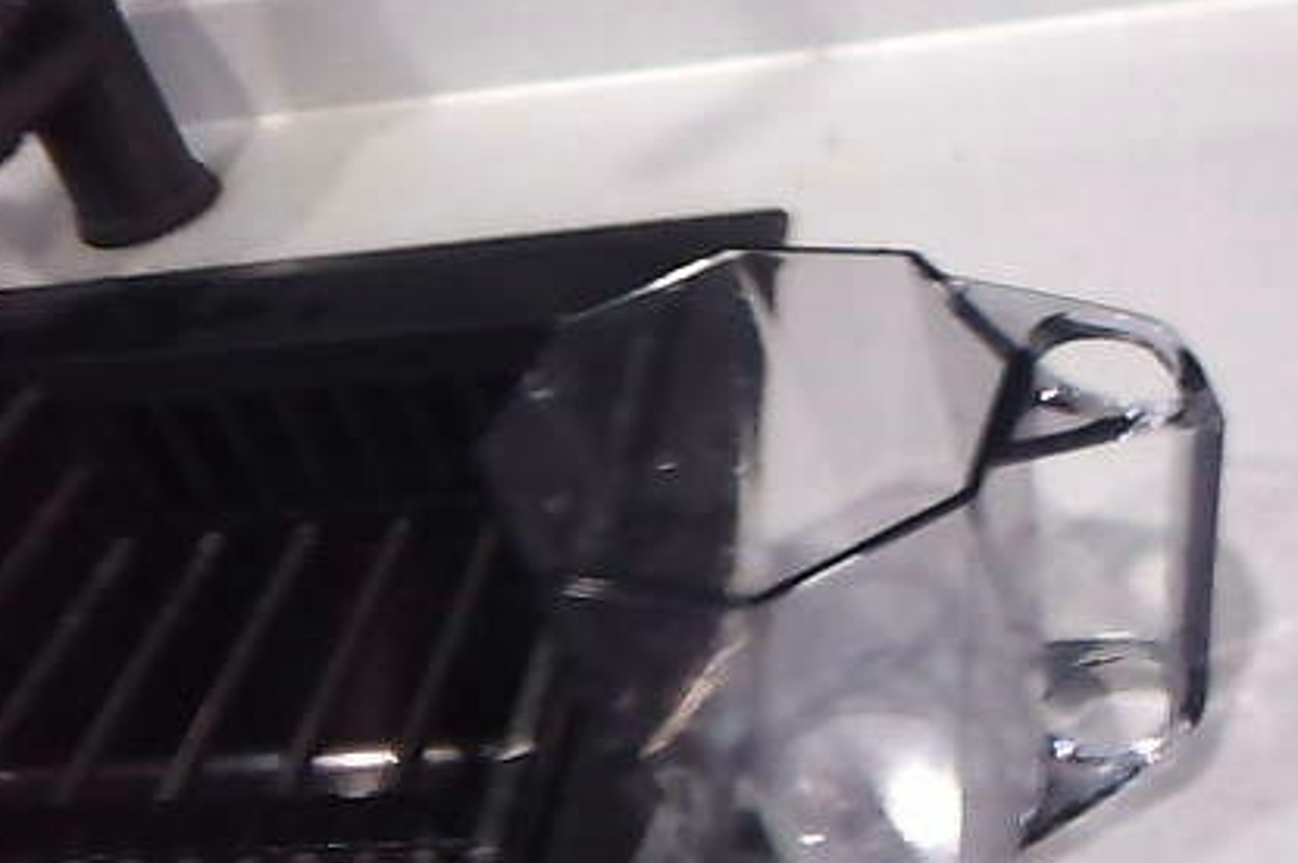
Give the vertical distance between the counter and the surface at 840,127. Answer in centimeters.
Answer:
0.0 centimeters
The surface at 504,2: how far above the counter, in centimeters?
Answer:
3.7 centimeters
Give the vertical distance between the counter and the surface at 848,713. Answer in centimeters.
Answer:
6.8 centimeters
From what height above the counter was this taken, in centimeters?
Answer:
22.8 centimeters
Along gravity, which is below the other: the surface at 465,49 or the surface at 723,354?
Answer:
the surface at 465,49
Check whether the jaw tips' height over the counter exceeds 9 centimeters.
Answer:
yes
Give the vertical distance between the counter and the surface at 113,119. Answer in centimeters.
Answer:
4.4 centimeters
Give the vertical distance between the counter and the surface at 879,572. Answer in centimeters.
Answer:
9.6 centimeters
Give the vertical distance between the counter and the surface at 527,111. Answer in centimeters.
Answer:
0.0 centimeters
